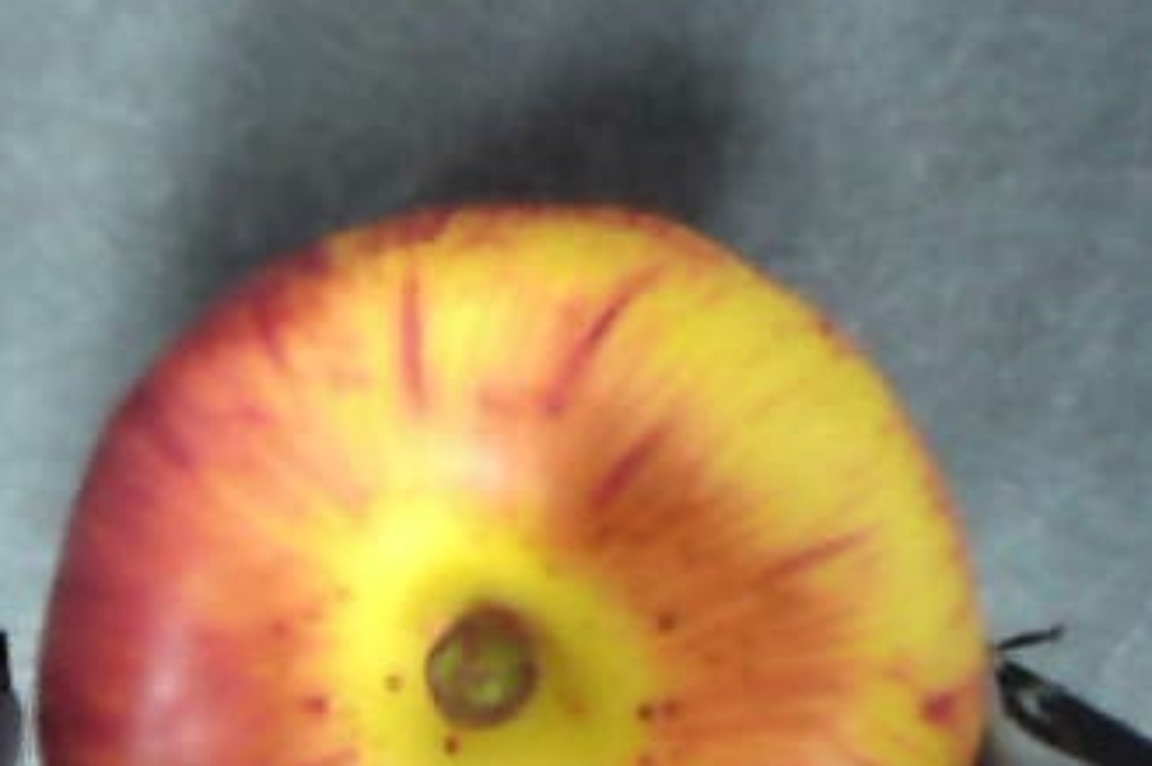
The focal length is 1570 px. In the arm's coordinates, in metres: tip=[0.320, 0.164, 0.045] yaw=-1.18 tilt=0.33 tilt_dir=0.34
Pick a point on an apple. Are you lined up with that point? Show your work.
Apple: at (519, 673)
Spot straight below the gripper: (488, 677)
Gap right in the picture ~ 0.002 m
Gap up in the picture ~ 0.007 m
Picture right, in the arm's axes = (cos(yaw), sin(yaw)) = (cos(-1.18), sin(-1.18)) = (0.381, -0.925)
Picture up, in the arm's axes = (-sin(yaw), cos(yaw)) = (0.925, 0.381)
Move = gap right * picture right + gap up * picture up = 0.002 * (0.381, -0.925) + 0.007 * (0.925, 0.381) = (0.007, 0.001) m
Goal = tip + move = (0.320, 0.164) + (0.007, 0.001) = (0.327, 0.165) m
Distance to move = sqrt(0.007**2 + 0.001**2) = 0.007 m
Lined up (within 0.02 m)? 0.007 < 0.02, so yes
